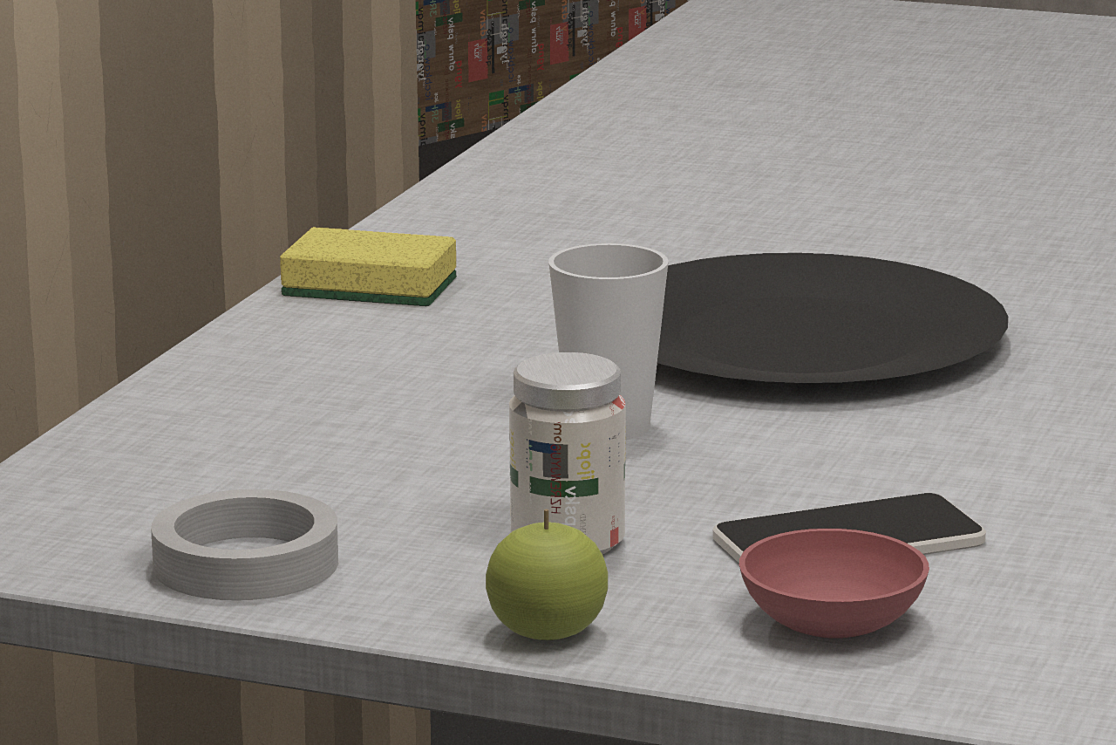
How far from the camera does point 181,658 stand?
1.722 m

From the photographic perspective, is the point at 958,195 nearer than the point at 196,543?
No

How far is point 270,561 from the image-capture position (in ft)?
5.697

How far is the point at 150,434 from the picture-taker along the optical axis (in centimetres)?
198.1

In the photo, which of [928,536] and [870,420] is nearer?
[928,536]

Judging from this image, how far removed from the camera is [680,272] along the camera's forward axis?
7.309 ft

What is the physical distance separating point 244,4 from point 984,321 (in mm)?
989

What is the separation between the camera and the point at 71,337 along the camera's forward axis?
266.0 centimetres

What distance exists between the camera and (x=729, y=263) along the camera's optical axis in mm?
2245

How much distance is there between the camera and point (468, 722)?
3.662 metres

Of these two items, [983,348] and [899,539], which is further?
[983,348]

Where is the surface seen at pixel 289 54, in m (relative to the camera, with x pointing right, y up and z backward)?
(-0.244, 0.290, -2.995)

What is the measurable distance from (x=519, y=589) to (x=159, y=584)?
0.719 ft

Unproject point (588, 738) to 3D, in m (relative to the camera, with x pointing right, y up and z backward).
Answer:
(0.034, -0.403, -3.622)

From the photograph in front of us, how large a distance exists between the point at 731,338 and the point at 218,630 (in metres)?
0.535

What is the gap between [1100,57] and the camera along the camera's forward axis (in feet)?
9.378

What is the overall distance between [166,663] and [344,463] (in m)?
0.241

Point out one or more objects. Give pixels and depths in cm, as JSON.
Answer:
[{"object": "plate", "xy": [820, 317], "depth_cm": 217.0}, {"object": "sponge", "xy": [369, 266], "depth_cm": 221.1}]
